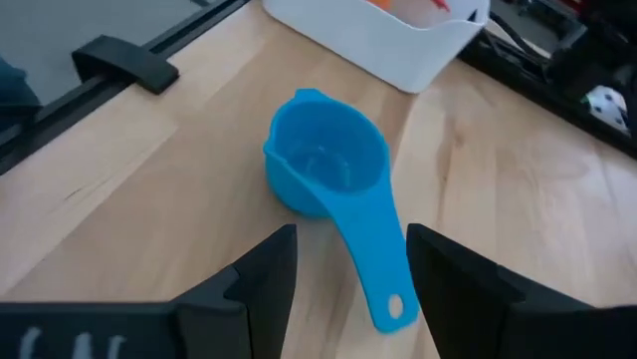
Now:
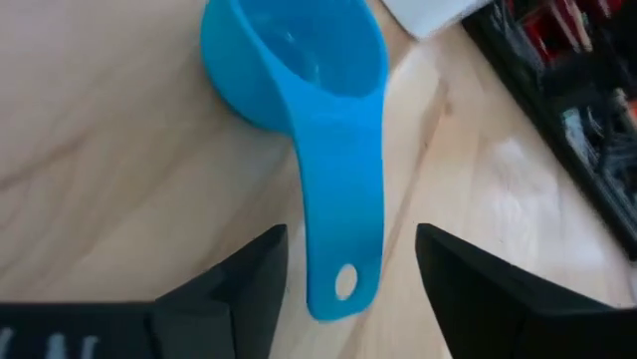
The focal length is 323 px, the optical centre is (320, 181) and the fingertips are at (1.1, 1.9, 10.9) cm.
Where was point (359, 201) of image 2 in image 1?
[388, 253]
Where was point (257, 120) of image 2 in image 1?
[308, 213]
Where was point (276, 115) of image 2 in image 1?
[322, 213]
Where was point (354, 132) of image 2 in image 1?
[374, 211]
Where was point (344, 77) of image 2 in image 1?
[362, 166]
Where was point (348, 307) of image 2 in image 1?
[402, 322]
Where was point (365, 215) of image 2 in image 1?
[395, 260]
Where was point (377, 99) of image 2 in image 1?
[385, 182]
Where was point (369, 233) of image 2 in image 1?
[402, 271]
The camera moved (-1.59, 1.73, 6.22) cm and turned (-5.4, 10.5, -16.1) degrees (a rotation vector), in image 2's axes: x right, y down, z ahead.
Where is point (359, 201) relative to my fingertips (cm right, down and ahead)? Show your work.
In image 1: (388, 253)
Lens distortion: small
Corrected for the turn = (388, 253) rotated by (5.4, -10.5, 16.1) degrees = (310, 228)
Shift in x = 310 − 359 = -49 px
Pixels from centre = 310 − 320 = -10 px
Depth = (focal length × move right − pixels from centre × move ahead) / shift = (323 × (-1.59) − (-10) × 6.22) / (-49) = (-513.57 − (-62.2)) / (-49) = -451.37 / (-49) = 9.2 cm
Right of the camera = (x − centre x) × depth / focal length = (359 − 320) × 9.2 / 323 = 1.1 cm
Down from the camera = (y − centre y) × depth / focal length = (201 − 181) × 9.2 / 323 = 0.6 cm
From the fingertips = (right, down, depth) − fingertips = (1.1, 0.6, 9.2) − (1.1, 1.9, 10.9) = (0.0, -1.3, -1.7) cm
Between the fingers? maybe
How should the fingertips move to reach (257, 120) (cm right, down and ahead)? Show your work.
In image 1: (308, 213)
Lens distortion: small
Corrected for the turn = (308, 213) rotated by (5.4, -10.5, 16.1) degrees = (244, 170)
Shift in y = 170 − 120 = 50 px
Pixels from centre = 170 − 181 = -11 px
Depth = (focal length × move down − pixels from centre × move ahead) / shift = (323 × 1.73 − (-11) × 6.22) / 50 = (558.79 − (-68.42)) / 50 = 627.21 / 50 = 12.5 cm
Right of the camera = (x − centre x) × depth / focal length = (257 − 320) × 12.5 / 323 = -2.4 cm
Down from the camera = (y − centre y) × depth / focal length = (120 − 181) × 12.5 / 323 = -2.4 cm
From the fingertips = (right, down, depth) − fingertips = (-2.4, -2.4, 12.5) − (1.1, 1.9, 10.9) = (-3.5, -4.3, 1.6) cm
Between the fingers? no
